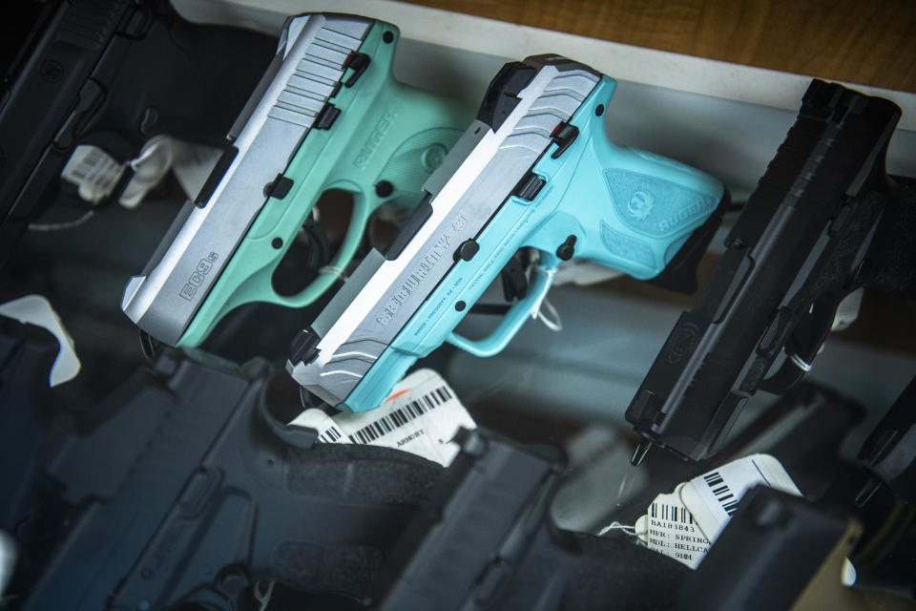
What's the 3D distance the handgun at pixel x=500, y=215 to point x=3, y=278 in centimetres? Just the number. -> 21.9
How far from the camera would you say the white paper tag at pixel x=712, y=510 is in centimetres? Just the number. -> 37.1
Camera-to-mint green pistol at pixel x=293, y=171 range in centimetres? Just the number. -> 35.5
